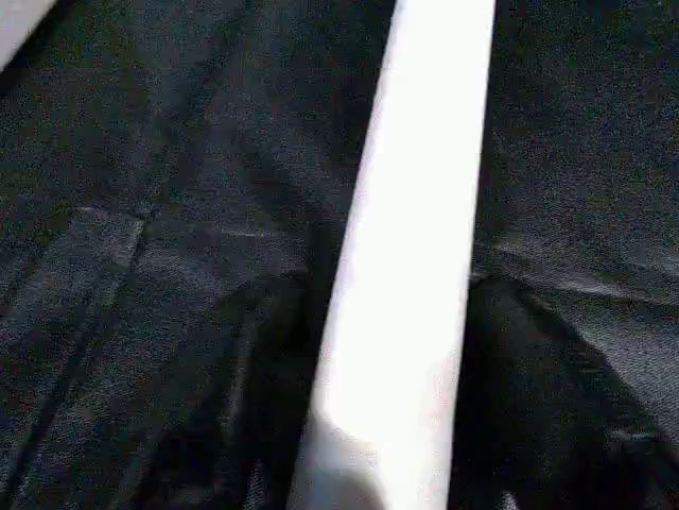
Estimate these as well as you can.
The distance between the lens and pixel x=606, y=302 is 11.4 centimeters.
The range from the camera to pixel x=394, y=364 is 8.0 centimeters.
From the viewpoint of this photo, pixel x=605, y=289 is 11.6 centimeters away.
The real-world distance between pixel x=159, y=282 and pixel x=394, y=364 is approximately 7.7 centimeters.
